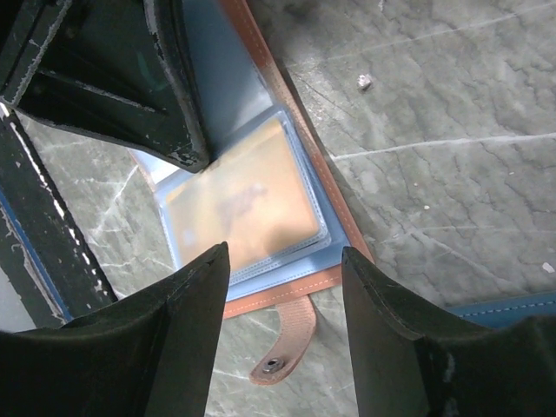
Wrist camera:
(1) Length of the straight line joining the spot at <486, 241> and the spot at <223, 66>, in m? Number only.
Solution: 0.135
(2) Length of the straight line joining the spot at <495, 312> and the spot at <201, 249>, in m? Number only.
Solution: 0.141
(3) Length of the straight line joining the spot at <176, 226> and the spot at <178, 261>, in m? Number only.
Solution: 0.020
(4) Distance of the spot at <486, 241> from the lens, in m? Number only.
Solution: 0.142
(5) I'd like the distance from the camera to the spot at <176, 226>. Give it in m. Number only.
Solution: 0.208
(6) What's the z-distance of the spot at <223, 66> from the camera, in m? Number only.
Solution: 0.174
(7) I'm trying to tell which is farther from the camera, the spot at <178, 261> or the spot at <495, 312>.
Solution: spot at <178, 261>
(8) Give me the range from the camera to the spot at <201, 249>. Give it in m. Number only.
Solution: 0.202
